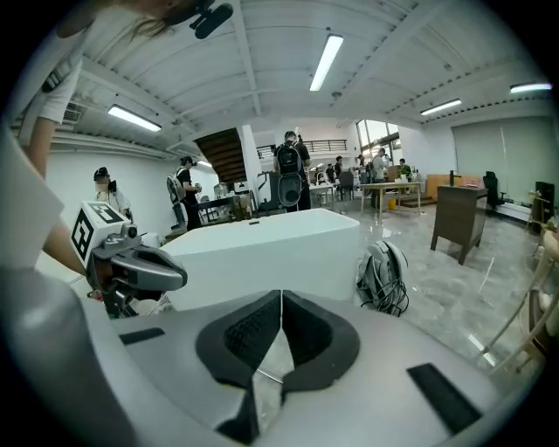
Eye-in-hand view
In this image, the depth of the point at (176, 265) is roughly 0.5 feet.
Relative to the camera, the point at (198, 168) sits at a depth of 14.0 feet.
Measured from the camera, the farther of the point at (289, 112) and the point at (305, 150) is the point at (289, 112).
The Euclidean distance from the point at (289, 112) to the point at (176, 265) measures 12.3 feet.
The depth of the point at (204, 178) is 14.8 feet.
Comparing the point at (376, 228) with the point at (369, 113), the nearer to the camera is the point at (376, 228).
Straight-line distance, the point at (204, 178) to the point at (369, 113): 19.1 feet.
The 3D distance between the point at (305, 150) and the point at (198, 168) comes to 14.5 feet.
